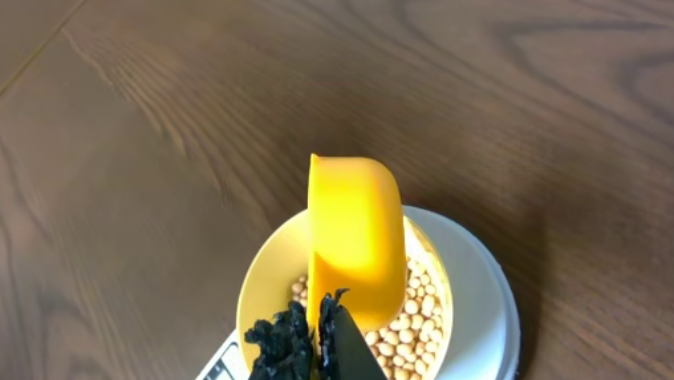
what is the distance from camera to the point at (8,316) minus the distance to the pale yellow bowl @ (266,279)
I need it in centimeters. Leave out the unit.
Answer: 19.1
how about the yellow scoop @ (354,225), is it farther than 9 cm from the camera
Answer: yes
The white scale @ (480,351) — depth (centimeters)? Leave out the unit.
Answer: 22.9
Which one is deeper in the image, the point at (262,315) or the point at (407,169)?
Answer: point at (407,169)
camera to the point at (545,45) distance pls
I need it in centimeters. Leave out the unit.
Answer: 33.7
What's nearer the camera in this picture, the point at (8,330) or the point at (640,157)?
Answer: point at (640,157)
